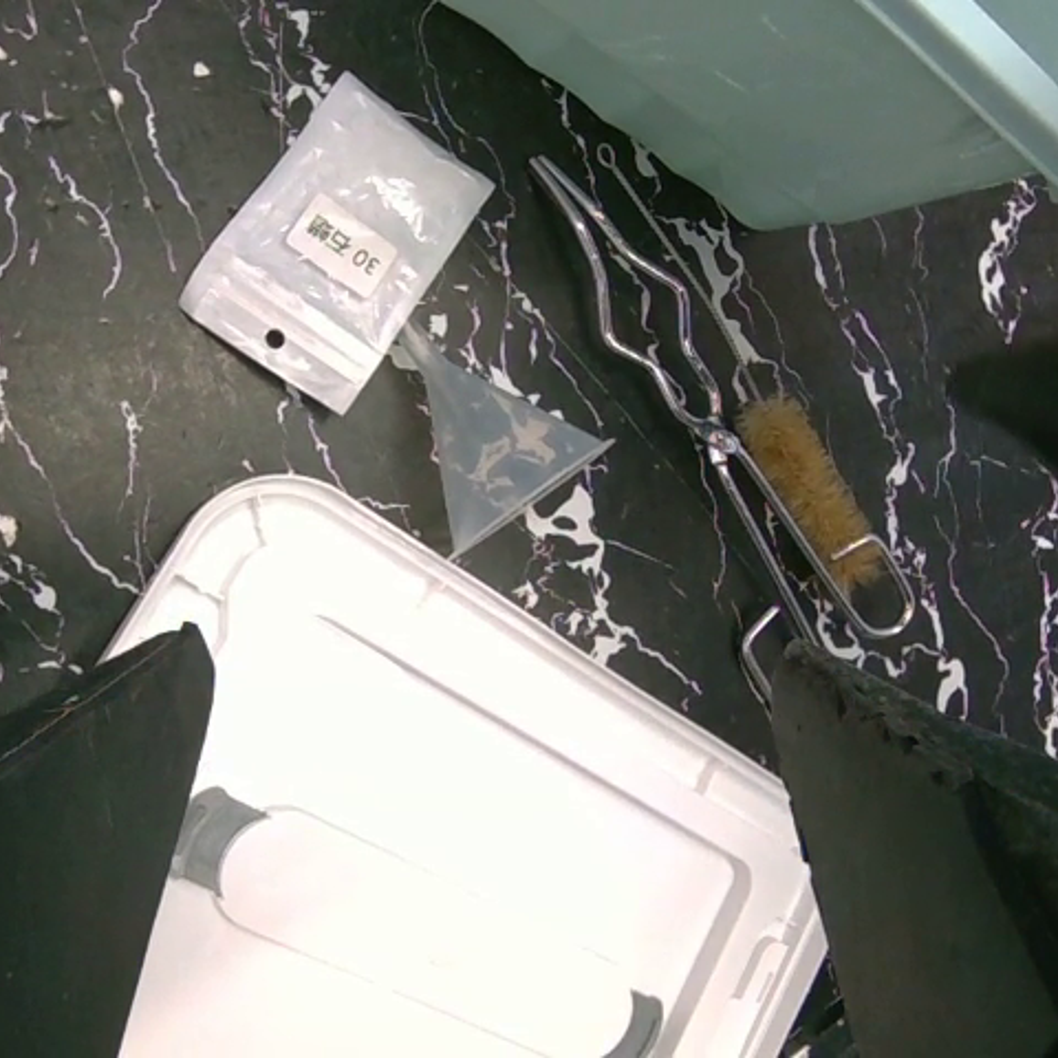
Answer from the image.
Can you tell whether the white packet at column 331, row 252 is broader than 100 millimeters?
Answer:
Nope
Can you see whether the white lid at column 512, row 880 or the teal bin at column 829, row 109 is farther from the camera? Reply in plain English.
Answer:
The white lid lies farther out.
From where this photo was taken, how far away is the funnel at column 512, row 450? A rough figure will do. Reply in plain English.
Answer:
It's roughly 329 millimeters from the lens.
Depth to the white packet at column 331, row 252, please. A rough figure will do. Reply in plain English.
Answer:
Close to 289 millimeters.
